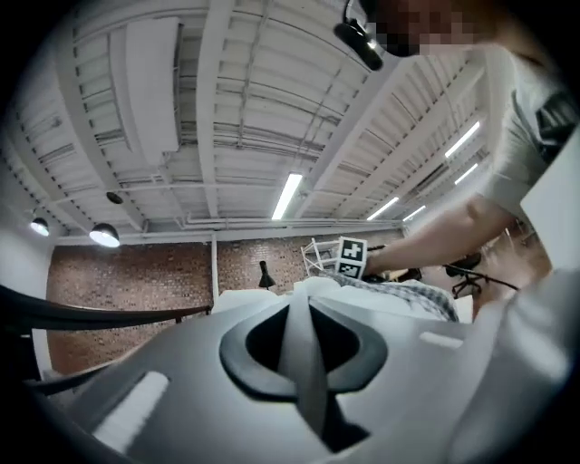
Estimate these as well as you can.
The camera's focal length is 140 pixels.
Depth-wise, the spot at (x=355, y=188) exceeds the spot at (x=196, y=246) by 0.72 m.
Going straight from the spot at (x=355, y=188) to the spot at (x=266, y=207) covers 2.37 m.
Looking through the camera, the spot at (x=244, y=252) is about 3.01 m away.
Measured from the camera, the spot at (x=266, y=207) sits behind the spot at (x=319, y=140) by 1.29 m.
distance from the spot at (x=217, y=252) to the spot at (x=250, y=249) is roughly 0.76 m
